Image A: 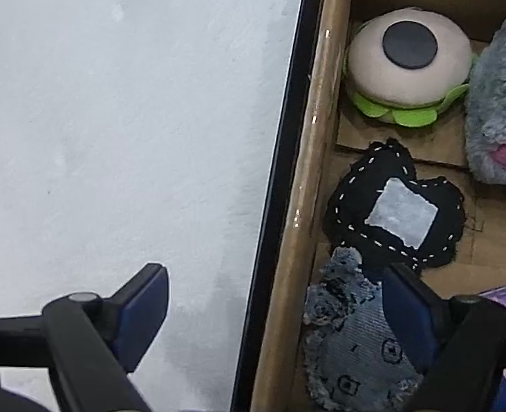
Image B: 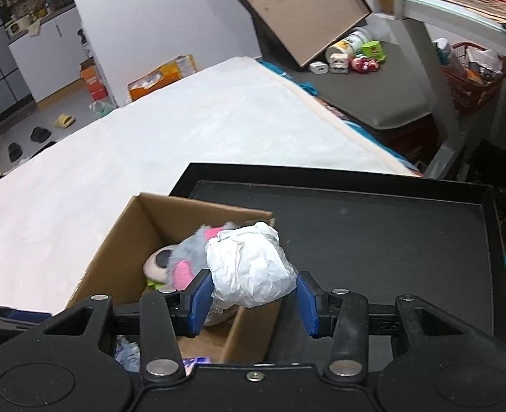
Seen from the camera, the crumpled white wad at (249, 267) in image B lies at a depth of 13 centimetres.
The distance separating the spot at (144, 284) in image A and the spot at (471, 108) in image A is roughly 15 centimetres.
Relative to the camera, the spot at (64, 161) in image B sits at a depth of 62 centimetres.
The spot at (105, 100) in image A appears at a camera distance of 27 centimetres.
